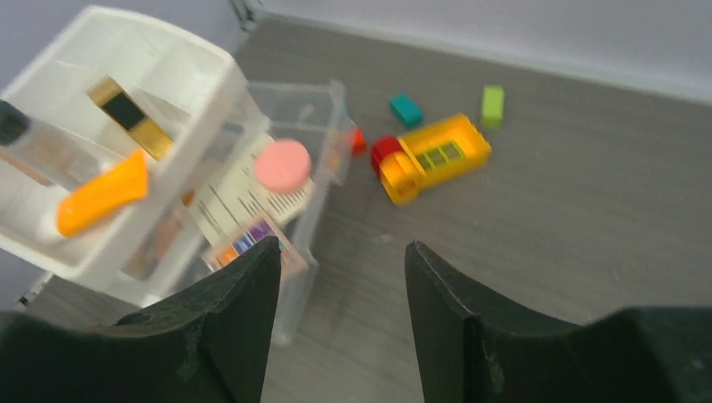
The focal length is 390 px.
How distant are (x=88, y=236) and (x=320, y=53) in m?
0.497

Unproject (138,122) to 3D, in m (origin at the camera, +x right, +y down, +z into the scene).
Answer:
(-0.180, -0.065, 0.318)

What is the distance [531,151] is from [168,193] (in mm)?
432

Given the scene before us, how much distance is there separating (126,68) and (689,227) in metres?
0.612

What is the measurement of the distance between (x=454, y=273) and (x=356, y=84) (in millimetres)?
563

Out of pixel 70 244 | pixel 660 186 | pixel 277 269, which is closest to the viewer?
pixel 277 269

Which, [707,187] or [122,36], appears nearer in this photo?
[122,36]

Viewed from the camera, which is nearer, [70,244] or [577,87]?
[70,244]

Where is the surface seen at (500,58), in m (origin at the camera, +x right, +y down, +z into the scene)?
(0.221, -0.219, 0.602)

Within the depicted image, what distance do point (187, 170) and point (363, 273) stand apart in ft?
0.777

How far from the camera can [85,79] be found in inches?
13.80

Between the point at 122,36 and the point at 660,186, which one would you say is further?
the point at 660,186

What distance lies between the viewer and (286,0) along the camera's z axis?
0.747 meters

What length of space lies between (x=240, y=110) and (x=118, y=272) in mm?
186

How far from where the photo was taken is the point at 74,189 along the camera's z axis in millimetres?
345

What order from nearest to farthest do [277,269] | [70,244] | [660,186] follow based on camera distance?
[277,269]
[70,244]
[660,186]

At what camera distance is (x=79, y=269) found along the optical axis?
0.281 m

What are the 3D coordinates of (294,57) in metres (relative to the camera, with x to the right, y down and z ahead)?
(-0.110, -0.255, 0.693)

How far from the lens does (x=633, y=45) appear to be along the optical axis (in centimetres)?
51.3

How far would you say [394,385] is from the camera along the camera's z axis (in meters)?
0.412

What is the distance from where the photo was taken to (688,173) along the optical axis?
0.457 meters

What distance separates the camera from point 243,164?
40.3cm

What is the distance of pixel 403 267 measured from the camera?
471 millimetres
